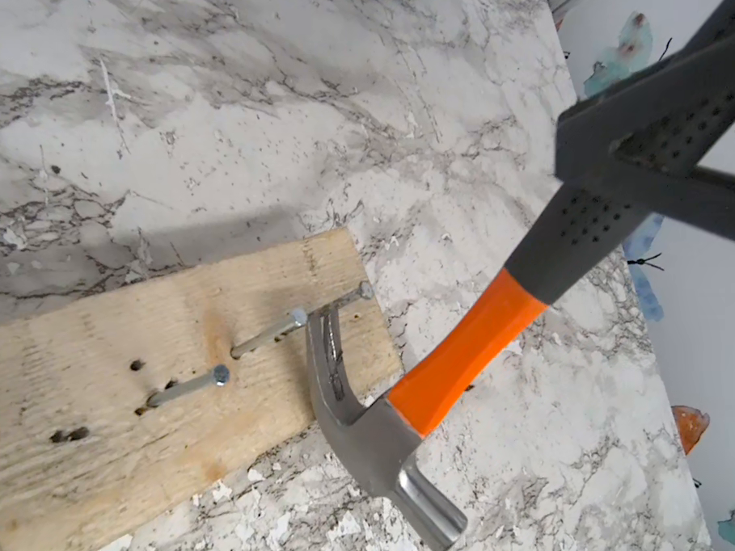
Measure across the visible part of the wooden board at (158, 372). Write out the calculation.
Real size: about 7.9 cm
Endpoints: (124, 287), (205, 487)
Size in the image = sqrt((205 - 124)^2 + (487 - 287)^2) = 216 px
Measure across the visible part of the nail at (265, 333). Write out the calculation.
Real size: about 3.9 cm
Endpoints: (231, 351), (305, 314)
Size in the image = sqrt((305 - 231)^2 + (351 - 314)^2) = 83 px
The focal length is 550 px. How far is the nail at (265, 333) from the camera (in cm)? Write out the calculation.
Distance from the camera = focal length * real size / size in the image = 550 * 3.9 / 83 = 25.8 cm
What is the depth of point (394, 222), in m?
0.39
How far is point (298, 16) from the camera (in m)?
0.37
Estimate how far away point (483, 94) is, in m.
0.52
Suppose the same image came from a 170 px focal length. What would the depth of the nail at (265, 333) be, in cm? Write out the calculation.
Distance from the camera = focal length * real size / size in the image = 170 * 3.9 / 83 = 8.0 cm
